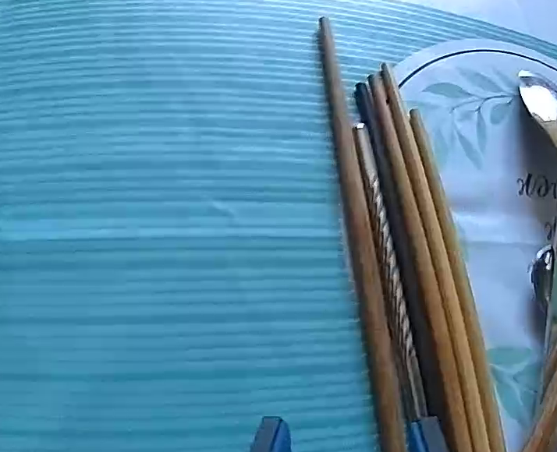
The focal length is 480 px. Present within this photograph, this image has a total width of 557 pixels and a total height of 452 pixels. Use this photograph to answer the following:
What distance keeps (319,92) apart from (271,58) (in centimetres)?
2.4

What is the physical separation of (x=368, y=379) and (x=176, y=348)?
0.061m

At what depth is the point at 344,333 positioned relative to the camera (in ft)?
0.486

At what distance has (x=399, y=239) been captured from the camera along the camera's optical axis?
15.9 cm

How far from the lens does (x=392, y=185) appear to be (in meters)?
0.166

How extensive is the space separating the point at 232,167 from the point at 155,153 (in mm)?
27

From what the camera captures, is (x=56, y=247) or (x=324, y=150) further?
(x=324, y=150)

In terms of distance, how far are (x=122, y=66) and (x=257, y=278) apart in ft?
0.315

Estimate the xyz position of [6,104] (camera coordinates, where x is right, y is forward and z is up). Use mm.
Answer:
(-103, 156, 49)

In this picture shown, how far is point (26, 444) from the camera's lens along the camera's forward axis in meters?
0.120

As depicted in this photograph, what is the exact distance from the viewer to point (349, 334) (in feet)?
0.486

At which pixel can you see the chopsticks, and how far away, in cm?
(403, 294), 15.3 cm

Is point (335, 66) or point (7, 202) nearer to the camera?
point (7, 202)

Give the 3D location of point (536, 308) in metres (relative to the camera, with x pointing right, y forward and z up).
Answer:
(0.099, 0.163, -0.030)

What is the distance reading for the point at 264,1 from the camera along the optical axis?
0.190 metres

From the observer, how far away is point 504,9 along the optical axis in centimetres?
22.2

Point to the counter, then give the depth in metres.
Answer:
[52,278], 0.139 metres

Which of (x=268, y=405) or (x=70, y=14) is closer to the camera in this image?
(x=268, y=405)

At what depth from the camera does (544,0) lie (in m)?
0.236
